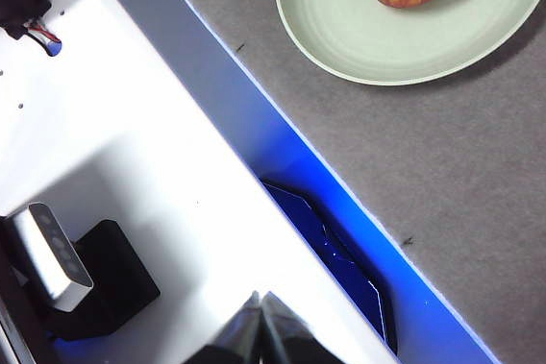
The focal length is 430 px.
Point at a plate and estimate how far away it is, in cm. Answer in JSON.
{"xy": [370, 45], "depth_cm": 34.3}
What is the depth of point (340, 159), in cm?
34.2
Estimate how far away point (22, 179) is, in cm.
43.2
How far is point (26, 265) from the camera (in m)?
0.286
